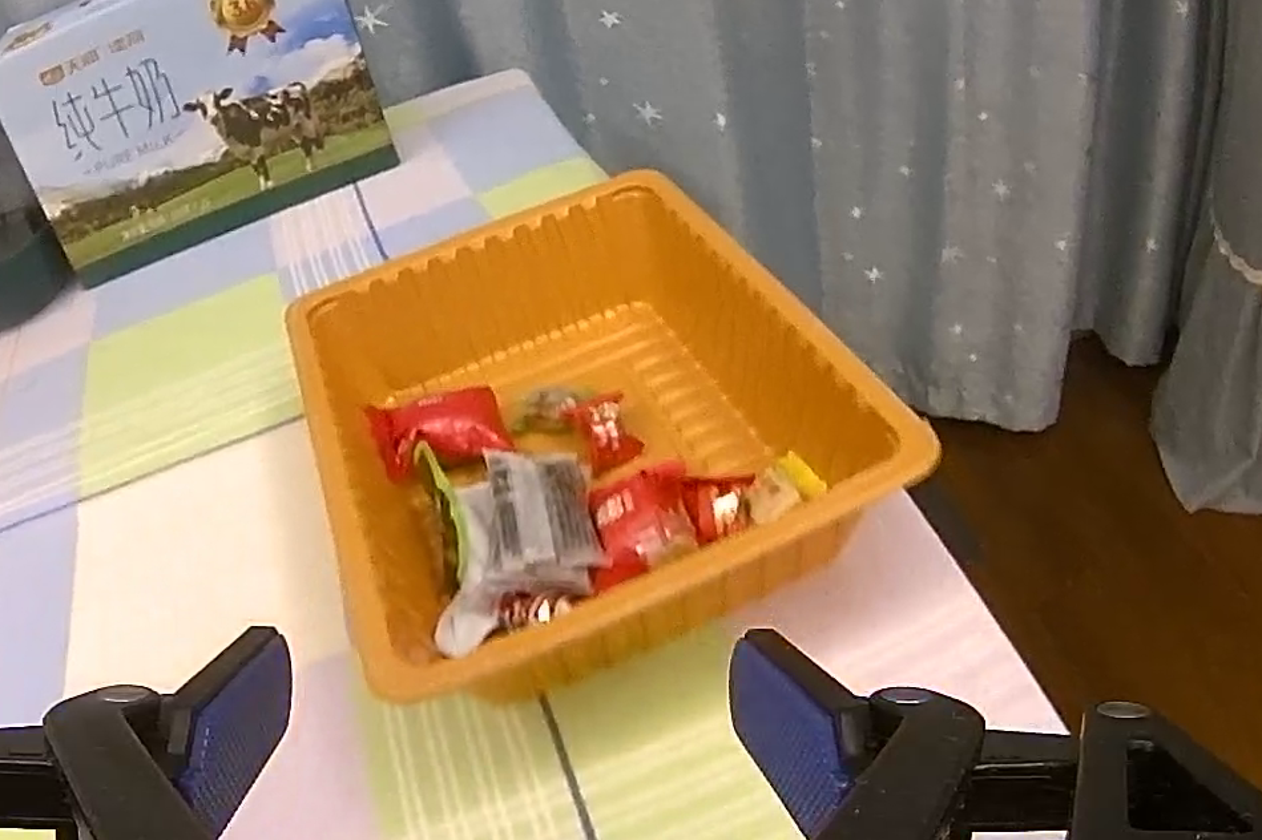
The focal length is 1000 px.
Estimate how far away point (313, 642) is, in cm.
42.3
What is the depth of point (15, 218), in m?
0.707
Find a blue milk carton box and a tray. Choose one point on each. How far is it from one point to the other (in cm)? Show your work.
Blue milk carton box: pixel (198, 99), depth: about 68.8 cm
Tray: pixel (613, 285), depth: about 54.3 cm
Difference in the image plane: about 32.8 cm
Depth difference = 68.8 - 54.3 = 14.5 cm
Straight-line distance = sqrt(difference in the image plane^2 + depth difference^2) = sqrt(32.8^2 + 14.5^2) = 35.9 cm
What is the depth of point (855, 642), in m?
0.355
